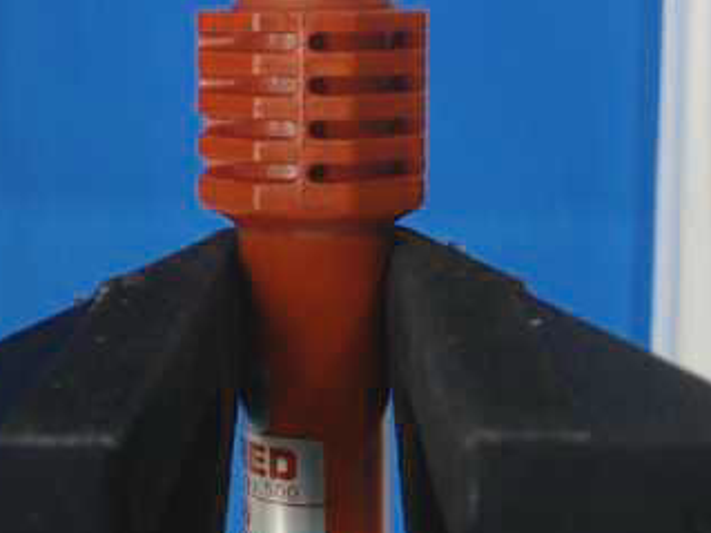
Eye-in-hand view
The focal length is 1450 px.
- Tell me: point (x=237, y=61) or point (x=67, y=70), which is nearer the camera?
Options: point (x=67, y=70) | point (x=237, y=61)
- point (x=237, y=61)
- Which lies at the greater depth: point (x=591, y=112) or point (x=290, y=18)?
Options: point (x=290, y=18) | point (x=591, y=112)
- point (x=591, y=112)
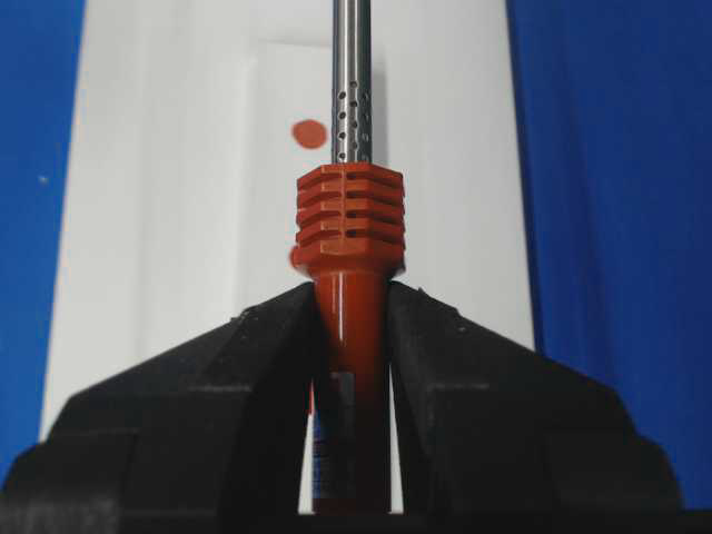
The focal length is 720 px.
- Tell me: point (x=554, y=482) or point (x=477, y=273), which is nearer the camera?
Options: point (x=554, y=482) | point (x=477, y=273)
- point (x=554, y=482)
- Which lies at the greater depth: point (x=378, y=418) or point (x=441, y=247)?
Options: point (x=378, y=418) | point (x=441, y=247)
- point (x=441, y=247)
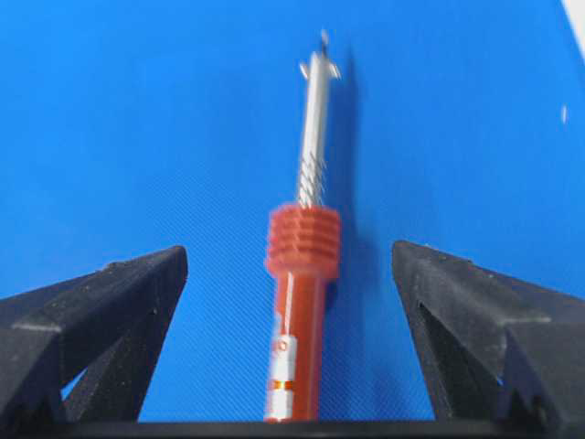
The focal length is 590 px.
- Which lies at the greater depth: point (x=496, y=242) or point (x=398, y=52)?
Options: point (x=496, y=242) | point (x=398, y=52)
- point (x=398, y=52)
